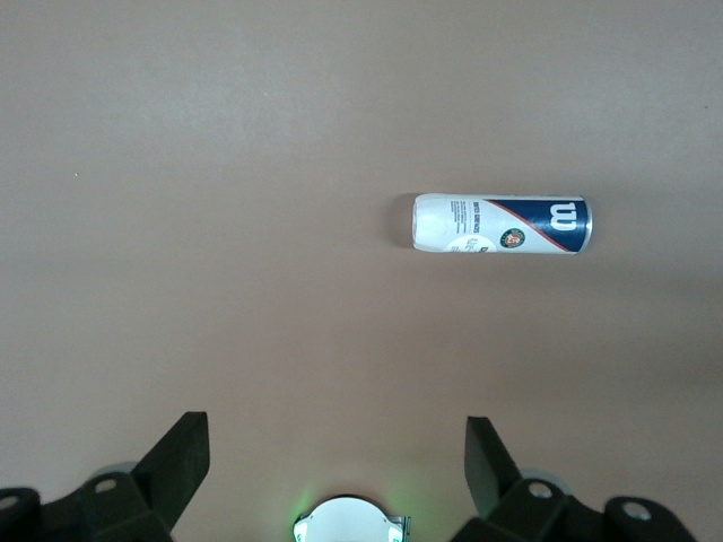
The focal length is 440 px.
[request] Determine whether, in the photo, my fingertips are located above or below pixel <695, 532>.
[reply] above
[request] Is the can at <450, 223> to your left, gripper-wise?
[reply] nope
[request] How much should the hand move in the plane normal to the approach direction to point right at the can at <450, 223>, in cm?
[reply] right by 11.3 cm, up by 9.4 cm
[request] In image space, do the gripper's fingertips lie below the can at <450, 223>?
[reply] yep
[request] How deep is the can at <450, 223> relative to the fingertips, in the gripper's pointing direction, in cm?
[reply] 37.8 cm
